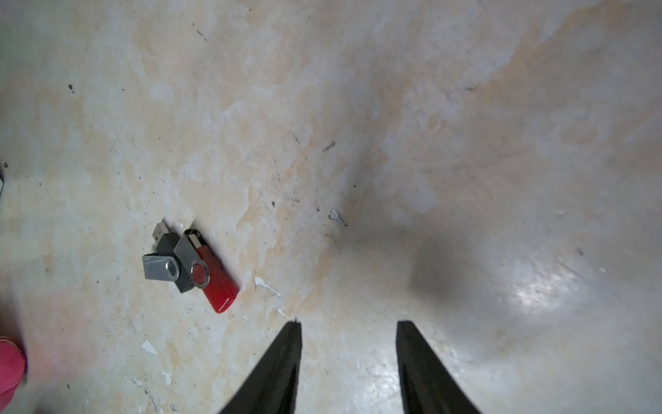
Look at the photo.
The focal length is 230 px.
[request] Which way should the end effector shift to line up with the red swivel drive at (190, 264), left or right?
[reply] Left, judging by the image.
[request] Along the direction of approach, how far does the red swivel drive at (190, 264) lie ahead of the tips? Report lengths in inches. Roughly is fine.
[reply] 2 in from the fingertips.
